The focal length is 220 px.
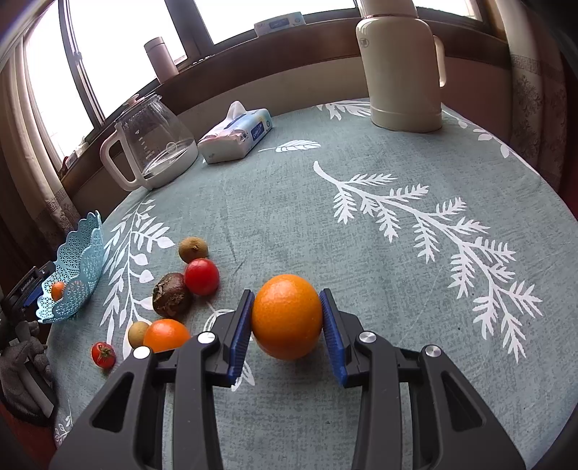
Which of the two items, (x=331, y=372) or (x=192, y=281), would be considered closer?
(x=331, y=372)

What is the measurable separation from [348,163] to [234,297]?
182 millimetres

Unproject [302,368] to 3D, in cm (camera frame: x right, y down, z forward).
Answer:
(0.9, 7.4, 11.2)

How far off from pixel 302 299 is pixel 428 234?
0.11m

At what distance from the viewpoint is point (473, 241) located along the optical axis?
12.5cm

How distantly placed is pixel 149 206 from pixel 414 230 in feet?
1.31

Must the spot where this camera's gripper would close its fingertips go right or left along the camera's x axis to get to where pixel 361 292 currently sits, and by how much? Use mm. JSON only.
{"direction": "right", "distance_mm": 46}

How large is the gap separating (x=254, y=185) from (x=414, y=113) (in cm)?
25.2

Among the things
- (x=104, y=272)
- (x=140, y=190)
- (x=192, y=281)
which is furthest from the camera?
(x=140, y=190)

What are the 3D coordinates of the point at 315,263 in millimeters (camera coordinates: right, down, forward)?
(20, 18, 162)

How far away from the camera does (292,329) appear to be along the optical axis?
0.10 m

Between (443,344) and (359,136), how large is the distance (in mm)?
274

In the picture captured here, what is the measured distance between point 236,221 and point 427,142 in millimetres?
258

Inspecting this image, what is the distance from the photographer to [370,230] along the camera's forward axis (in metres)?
0.16

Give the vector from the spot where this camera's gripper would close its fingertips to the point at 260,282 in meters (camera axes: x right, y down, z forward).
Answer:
(-0.021, -0.004, 0.035)

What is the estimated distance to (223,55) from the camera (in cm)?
40.9

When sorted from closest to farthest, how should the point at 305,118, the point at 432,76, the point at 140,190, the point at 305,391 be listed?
the point at 305,391 < the point at 432,76 < the point at 305,118 < the point at 140,190

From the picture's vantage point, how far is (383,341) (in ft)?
0.24

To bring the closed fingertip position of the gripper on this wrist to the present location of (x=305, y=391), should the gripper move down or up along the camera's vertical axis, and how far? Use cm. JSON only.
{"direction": "down", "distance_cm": 4.8}

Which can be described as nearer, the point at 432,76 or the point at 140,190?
the point at 432,76

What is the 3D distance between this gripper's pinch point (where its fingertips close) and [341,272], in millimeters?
44

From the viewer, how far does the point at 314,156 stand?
0.27 meters

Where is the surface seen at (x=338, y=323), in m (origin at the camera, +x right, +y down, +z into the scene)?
(0.021, 0.036, 0.088)

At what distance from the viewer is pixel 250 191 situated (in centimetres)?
25.5

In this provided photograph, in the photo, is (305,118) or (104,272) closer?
(104,272)

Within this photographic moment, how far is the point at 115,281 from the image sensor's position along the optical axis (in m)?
0.23

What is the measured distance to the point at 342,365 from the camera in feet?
0.23
